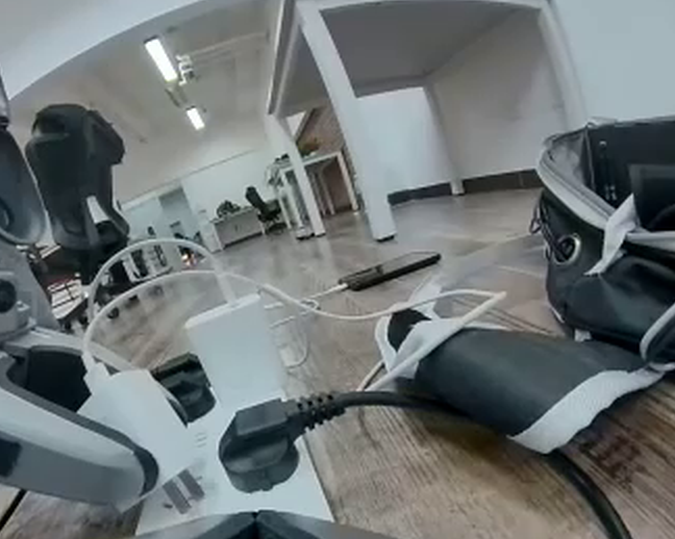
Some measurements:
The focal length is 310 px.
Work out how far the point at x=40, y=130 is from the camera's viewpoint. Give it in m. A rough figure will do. Estimated at 1.16 meters.
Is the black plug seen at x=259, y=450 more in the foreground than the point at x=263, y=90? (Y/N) Y.
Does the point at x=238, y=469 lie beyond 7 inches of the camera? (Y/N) N.
